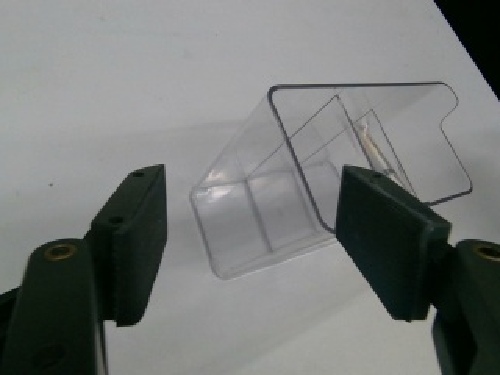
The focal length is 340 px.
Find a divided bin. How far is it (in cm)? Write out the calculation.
Position in the image: (317, 128)
Edge pixels: (193, 203), (450, 112)
Span in pixels = sqrt((450 - 193)^2 + (203 - 112)^2) = 273 px
True span: about 15.8 cm
Distance = focal length * true span / span in pixels = 340 * 15.8 / 273 = 19.7 cm
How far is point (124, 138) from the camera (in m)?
0.212
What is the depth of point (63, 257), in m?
0.065
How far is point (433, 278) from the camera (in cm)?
7.6
